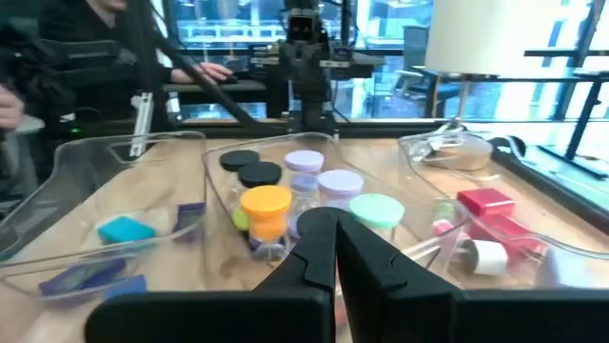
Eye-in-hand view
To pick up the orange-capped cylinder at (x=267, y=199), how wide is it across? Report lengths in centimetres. 3.3 centimetres
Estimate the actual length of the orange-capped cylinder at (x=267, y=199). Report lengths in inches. 1.9 inches
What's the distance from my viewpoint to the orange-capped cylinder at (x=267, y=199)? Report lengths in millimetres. 261 millimetres
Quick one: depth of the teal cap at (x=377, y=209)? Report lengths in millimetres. 253 millimetres
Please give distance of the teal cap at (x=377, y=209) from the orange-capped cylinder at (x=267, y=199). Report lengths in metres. 0.091 metres
